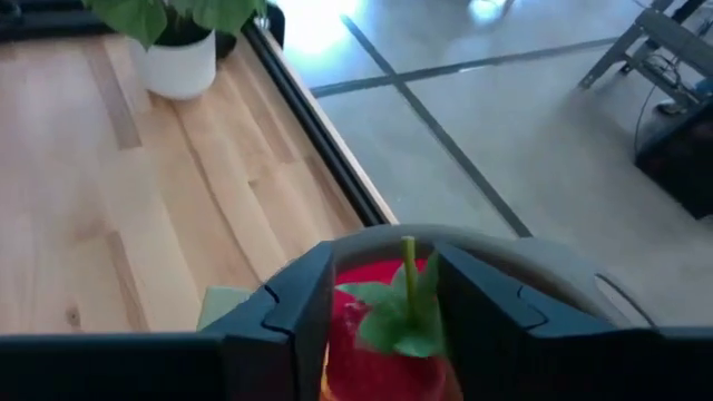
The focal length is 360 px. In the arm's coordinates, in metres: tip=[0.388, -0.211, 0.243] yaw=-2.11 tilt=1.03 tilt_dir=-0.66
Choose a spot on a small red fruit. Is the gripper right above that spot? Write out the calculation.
Small red fruit: pixel (354, 326)
Going straight down, the gripper lands at: (306, 396)
Offset right in the image ≈ -0.010 m (measured in the arm's xy plane; from this camera angle, the point appears right of the landing spot)
Offset up in the image ≈ -0.020 m (measured in the arm's xy plane; from this camera angle, the point appears above the landing spot)
Image right, in the arm's axes = (cos(yaw), sin(yaw)) = (cos(-2.11), sin(-2.11)) = (-0.513, -0.858)
Image up, in the arm's axes = (-sin(yaw), cos(yaw)) = (0.858, -0.513)
Move = offset right * image right + offset up * image up = -0.010 * (-0.513, -0.858) + (-0.020) * (0.858, -0.513) = (-0.012, 0.019) m
New position = tip + move = (0.388, -0.211) + (-0.012, 0.019) = (0.376, -0.192) m
Distance to move = sqrt((-0.012)^2 + 0.019^2) = 0.022 m
Lined up (within 0.02 m)? 0.022 >= 0.02, so no
